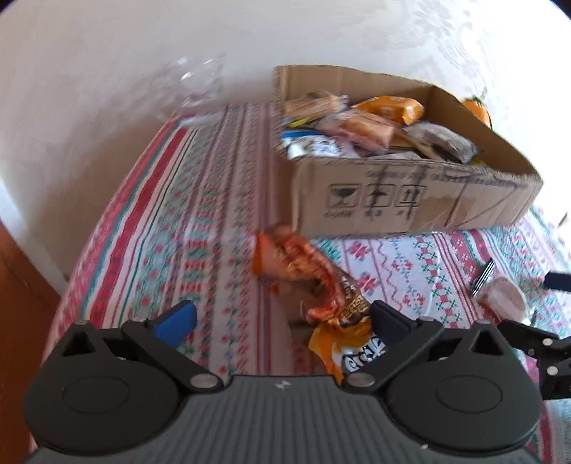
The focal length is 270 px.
The distance from the camera to the spot at pixel (230, 275) is 17.5 centimeters.
The orange bag at (342, 346) is at a depth of 12.4 centimeters.
Between the spot at pixel (374, 389) and the orange foil snack packet at (307, 275), the one that lies farther from the camera is the orange foil snack packet at (307, 275).
Ranking the spot at pixel (392, 76) and the spot at pixel (433, 223) by depth, the farther comes out as the spot at pixel (392, 76).
